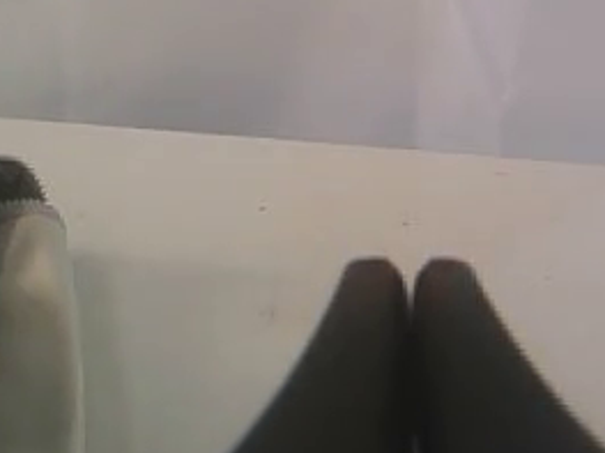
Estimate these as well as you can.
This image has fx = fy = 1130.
> What's the distance to point (355, 139) from the camera position, in millimetres? Format: JSON
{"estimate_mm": 814}
> What's the distance to point (185, 116) from the camera position, in millimetres? Format: JSON
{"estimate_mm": 812}
> What's the distance to point (28, 323) from the camera position, in millimetres? Format: JSON
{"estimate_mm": 490}
> What's the distance to point (17, 192) from the camera position, in millimetres? Format: JSON
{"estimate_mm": 572}
> What's the distance to point (286, 451) from the camera position, in millimetres? Format: JSON
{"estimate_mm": 85}
> What's the distance to point (120, 309) from the camera position, in millimetres? Format: JSON
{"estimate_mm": 563}
> Give the depth of point (580, 442) relative to the camera. Measure in millimetres. Format: JSON
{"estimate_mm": 84}
> Tell me how far it is between point (120, 309) and point (28, 323). Measure in millimetres. Format: JSON
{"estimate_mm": 77}
